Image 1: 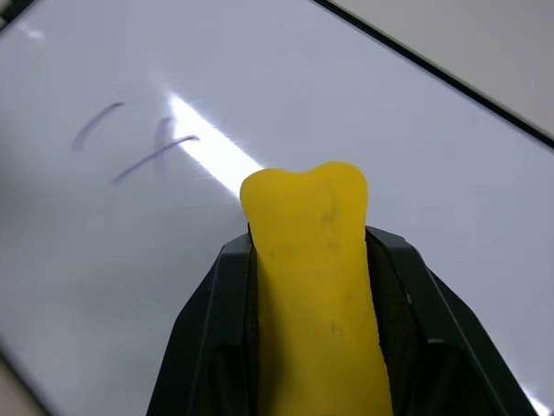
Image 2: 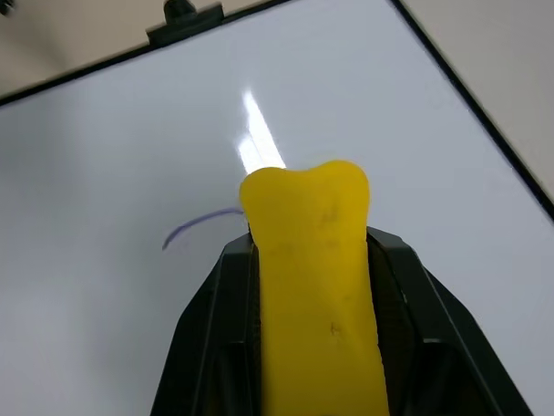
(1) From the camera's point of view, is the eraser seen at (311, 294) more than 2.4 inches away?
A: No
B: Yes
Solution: B
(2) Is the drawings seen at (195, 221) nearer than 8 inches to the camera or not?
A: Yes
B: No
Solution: A
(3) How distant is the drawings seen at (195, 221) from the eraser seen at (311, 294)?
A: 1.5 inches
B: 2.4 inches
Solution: B
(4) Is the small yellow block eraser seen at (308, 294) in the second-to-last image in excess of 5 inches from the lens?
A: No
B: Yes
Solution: A
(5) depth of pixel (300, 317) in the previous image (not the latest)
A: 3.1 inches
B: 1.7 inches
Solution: A
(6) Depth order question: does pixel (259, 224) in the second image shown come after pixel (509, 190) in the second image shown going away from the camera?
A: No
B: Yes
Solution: A
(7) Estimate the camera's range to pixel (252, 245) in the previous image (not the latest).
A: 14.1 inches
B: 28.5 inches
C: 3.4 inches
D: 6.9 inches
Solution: C
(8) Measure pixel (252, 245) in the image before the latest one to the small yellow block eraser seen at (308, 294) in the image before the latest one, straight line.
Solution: 0.7 inches
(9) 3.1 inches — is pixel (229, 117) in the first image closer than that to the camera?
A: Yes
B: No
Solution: B
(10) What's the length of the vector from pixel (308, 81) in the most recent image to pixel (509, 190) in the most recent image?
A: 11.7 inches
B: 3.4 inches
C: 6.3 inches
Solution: B
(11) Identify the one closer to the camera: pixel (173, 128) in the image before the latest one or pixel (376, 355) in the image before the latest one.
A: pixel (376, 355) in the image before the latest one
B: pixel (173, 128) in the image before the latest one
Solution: A
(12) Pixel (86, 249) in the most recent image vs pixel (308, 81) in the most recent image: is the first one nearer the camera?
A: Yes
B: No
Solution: A
